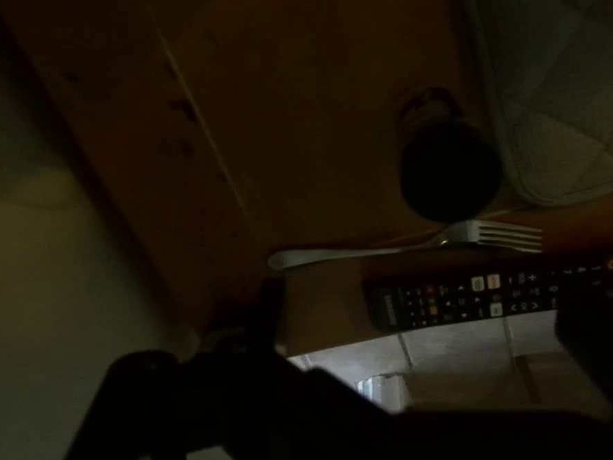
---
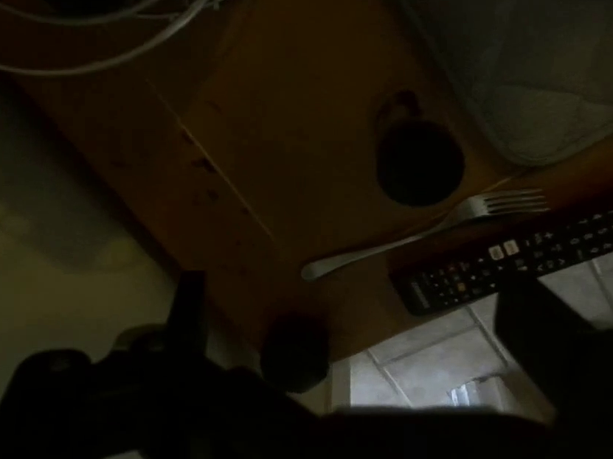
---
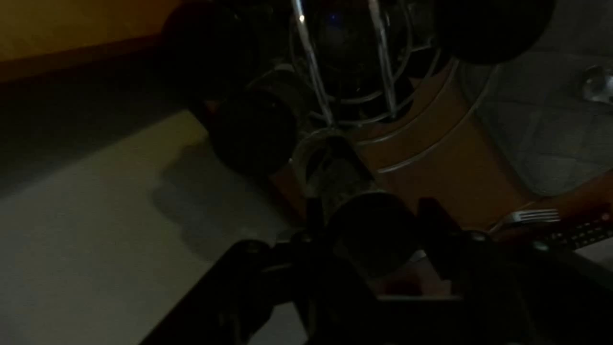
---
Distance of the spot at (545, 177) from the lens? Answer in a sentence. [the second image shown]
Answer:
I'd say 376 millimeters.
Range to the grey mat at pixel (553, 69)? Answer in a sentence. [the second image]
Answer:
I'd say 337 millimeters.
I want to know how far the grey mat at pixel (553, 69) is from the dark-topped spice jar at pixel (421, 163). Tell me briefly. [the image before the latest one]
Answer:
Somewhere around 126 millimeters.
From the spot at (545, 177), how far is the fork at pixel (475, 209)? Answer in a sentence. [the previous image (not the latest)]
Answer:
They're about 48 millimeters apart.
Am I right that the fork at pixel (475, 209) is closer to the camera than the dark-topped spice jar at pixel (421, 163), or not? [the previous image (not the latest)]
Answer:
no
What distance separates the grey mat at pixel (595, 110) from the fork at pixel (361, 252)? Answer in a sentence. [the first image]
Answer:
I'd say 164 millimeters.
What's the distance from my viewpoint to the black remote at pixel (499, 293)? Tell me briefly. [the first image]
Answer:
Depth: 325 millimeters.
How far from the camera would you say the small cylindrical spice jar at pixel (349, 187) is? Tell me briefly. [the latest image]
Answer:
Approximately 168 millimeters.
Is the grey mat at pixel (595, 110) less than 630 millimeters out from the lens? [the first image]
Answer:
yes
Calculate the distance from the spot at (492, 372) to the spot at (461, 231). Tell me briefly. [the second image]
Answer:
About 1191 millimeters.
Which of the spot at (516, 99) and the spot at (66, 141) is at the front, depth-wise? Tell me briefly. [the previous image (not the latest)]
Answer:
Closer: the spot at (516, 99)
